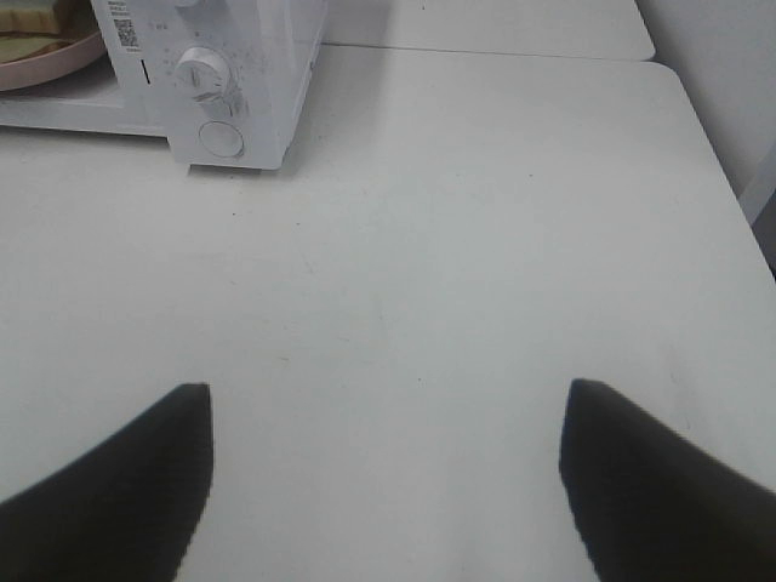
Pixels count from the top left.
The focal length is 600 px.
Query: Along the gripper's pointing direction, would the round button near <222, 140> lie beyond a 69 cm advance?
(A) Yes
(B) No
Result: B
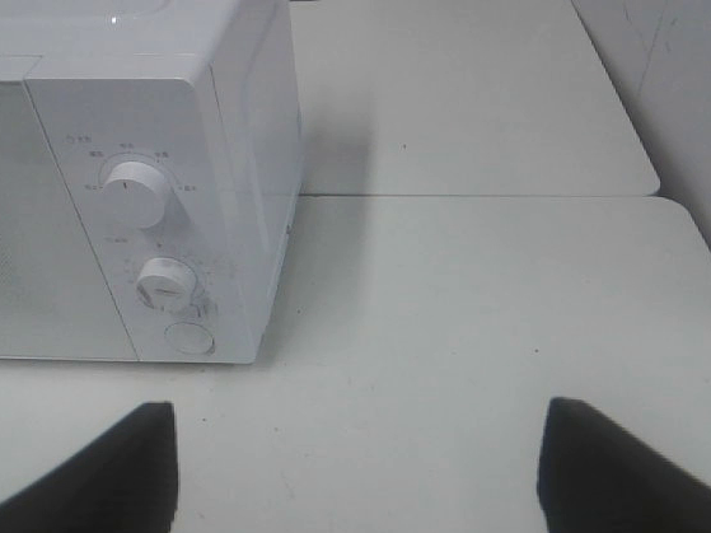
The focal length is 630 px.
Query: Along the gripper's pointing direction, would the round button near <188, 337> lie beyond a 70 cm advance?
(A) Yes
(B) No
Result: B
